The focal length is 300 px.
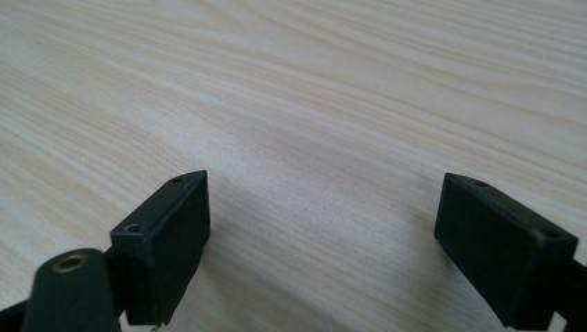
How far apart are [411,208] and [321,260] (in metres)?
0.038

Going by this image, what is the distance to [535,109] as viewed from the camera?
129 mm

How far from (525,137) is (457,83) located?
1.42 inches

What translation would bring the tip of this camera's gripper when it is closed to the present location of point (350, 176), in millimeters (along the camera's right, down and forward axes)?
(13, -5, 3)

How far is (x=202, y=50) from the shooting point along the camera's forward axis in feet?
0.486

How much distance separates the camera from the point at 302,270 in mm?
98

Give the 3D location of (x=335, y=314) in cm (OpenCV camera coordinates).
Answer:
(1.3, 4.5, 9.2)

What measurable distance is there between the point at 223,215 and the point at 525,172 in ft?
0.379

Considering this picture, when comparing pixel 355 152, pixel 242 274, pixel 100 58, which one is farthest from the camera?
pixel 100 58

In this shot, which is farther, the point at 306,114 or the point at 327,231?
the point at 306,114

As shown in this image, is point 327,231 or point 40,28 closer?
point 327,231

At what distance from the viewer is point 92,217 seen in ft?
0.352

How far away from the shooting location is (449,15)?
161 mm

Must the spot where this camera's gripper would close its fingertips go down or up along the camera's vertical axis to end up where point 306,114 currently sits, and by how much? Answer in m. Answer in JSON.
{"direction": "up", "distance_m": 0.031}

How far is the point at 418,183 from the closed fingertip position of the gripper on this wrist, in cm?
3.9

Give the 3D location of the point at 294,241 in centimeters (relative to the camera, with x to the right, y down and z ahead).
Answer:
(0.1, 2.5, 10.3)

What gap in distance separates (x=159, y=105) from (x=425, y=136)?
0.114m

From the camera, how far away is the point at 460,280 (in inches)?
3.80

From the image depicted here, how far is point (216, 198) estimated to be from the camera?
11.1cm

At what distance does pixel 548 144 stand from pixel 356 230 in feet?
0.292

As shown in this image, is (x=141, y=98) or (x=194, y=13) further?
(x=194, y=13)

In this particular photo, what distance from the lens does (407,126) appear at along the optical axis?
12.6 cm

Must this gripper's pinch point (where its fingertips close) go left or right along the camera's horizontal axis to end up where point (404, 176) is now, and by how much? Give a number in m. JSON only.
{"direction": "right", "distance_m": 0.034}

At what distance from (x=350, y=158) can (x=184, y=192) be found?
67 mm

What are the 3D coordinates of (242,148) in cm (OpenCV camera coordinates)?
(-2.0, -0.7, 12.1)

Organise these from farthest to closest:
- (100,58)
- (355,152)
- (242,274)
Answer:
1. (100,58)
2. (355,152)
3. (242,274)

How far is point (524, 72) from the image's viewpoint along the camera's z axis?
0.140m
